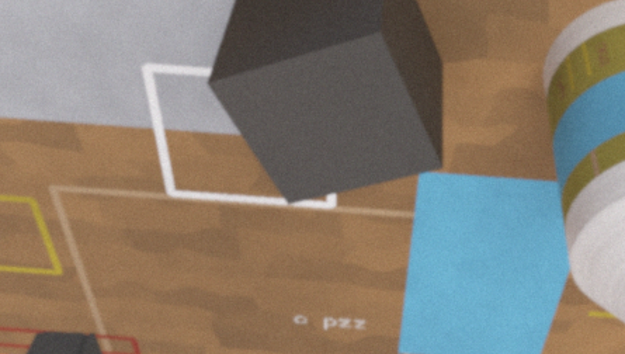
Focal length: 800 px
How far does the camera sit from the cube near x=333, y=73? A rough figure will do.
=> 240 mm or so.
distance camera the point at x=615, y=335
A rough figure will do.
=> 413 mm from the camera.
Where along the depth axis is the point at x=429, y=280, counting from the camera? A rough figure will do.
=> The point at x=429, y=280 sits about 398 mm away.
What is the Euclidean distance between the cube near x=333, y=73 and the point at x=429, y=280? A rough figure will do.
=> Best guess: 185 mm.
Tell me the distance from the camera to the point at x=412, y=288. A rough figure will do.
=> The camera is 404 mm from the point at x=412, y=288.
